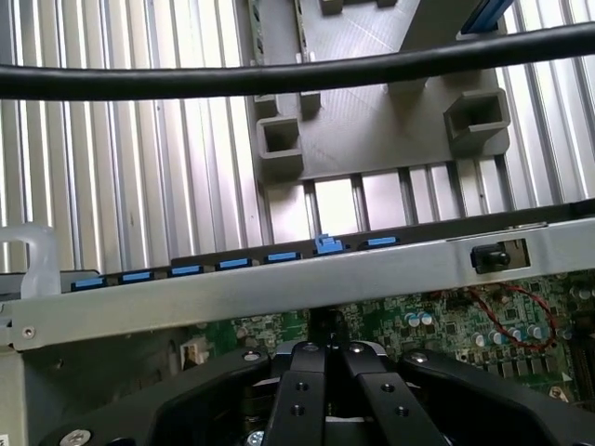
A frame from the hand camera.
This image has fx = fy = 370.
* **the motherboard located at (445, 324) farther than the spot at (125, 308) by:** 14.2 centimeters
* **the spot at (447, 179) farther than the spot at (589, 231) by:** 17.7 centimeters
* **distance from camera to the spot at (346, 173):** 30.0 centimeters
